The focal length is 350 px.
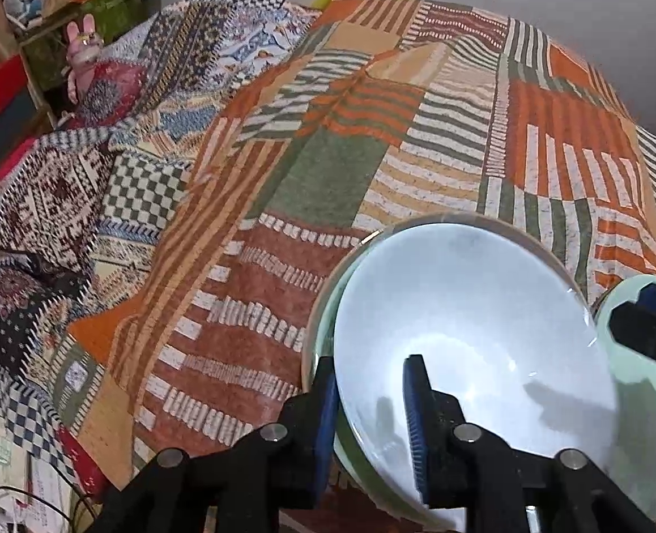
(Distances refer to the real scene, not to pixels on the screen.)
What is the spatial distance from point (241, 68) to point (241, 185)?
38.7 cm

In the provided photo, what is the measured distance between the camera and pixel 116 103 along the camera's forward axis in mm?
588

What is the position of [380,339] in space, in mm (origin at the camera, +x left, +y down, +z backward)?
(-21, 29, -137)

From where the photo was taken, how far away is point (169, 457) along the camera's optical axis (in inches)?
2.66

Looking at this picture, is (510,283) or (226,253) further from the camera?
(226,253)

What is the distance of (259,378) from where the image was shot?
18.5cm

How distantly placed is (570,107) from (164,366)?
515 mm

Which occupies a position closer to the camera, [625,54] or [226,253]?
[226,253]

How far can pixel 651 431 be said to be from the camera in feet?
0.378

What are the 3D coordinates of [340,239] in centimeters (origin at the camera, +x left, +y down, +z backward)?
(-0.9, -1.9, -23.9)

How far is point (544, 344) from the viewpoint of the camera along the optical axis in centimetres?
14.5

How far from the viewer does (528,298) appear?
0.152 m

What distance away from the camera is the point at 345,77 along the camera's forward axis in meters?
0.367

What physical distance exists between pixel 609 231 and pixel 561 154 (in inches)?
4.72

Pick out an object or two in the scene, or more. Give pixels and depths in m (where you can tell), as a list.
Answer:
- patchwork bedspread (403,139): 0.296 m
- pale green bowl (318,330)
- white bowl (475,330): 0.153 m

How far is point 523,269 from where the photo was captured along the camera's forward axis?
15.3 cm

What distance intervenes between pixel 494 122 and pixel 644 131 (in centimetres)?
29.8

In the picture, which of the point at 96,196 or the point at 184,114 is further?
the point at 184,114
